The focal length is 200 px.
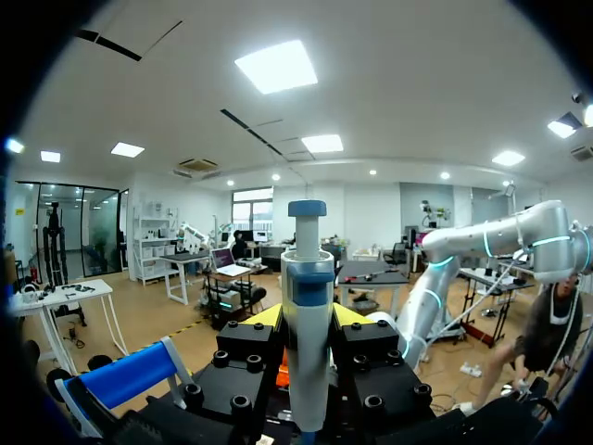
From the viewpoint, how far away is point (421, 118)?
1908mm

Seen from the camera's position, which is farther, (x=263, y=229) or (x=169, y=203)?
(x=263, y=229)

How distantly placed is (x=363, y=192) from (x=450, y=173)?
2440 mm

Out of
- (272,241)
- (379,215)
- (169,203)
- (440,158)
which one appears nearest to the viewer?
(440,158)

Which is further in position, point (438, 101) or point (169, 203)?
point (169, 203)

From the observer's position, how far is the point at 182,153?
2885 mm

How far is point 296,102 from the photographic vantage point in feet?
6.17

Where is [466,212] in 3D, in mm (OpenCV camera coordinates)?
(4684, -563, 4326)

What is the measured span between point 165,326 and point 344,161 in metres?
4.05

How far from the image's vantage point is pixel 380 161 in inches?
137.58

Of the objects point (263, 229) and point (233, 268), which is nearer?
point (233, 268)

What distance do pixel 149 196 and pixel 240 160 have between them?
245.0cm

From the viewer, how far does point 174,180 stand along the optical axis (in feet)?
13.90

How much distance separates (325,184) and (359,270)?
11.857 ft

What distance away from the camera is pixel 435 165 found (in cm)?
328.4

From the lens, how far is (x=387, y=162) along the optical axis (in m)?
3.48

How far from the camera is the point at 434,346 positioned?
1519 mm

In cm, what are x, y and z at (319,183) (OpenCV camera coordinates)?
(36.6, -136.1, 536.5)

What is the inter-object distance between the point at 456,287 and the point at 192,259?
5.19m

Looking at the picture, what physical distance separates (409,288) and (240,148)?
4241 mm

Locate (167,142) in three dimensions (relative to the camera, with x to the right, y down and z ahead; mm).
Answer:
(-2234, -1445, 2342)

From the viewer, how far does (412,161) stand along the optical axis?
3.29 metres

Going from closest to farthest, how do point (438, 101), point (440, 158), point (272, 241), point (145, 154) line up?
point (438, 101), point (145, 154), point (440, 158), point (272, 241)
